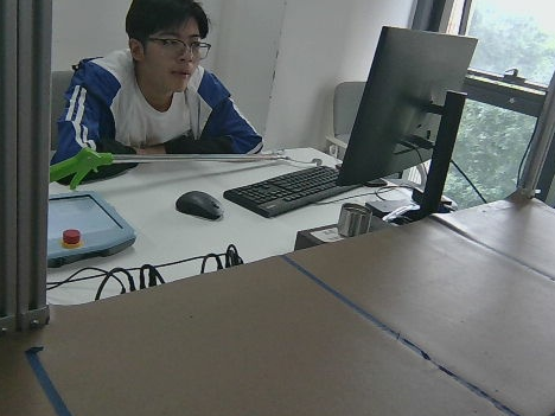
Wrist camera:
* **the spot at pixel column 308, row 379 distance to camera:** 60 cm
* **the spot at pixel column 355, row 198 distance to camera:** 143 cm
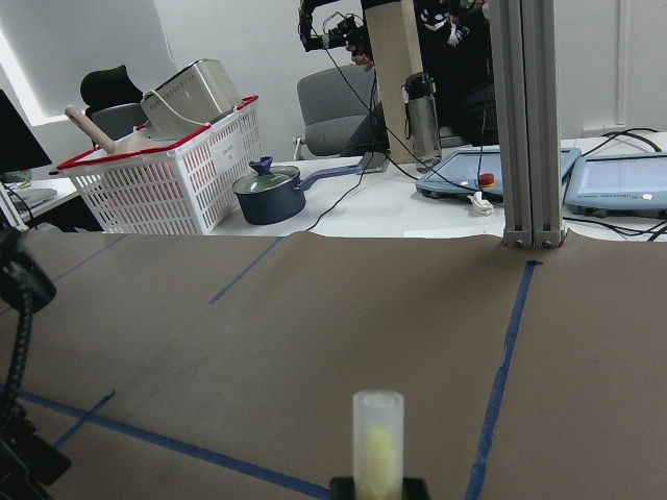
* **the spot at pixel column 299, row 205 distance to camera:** 117 cm
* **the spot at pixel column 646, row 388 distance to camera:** 38 cm
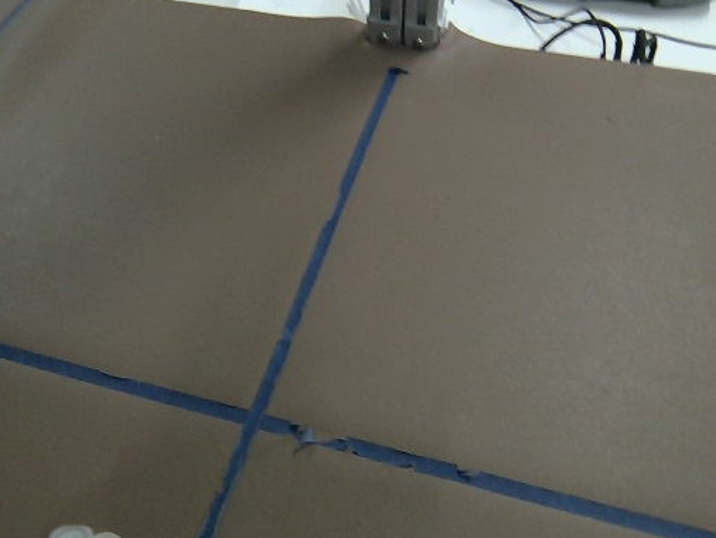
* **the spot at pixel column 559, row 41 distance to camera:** 76 cm
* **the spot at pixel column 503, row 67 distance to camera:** 59 cm
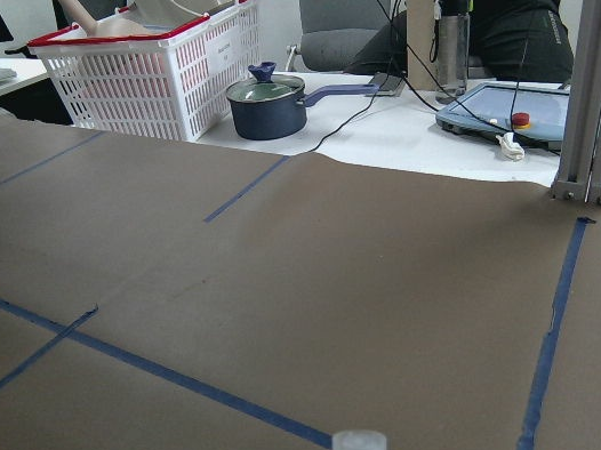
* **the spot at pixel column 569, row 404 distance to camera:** 36 cm
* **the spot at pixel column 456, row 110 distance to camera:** 103 cm
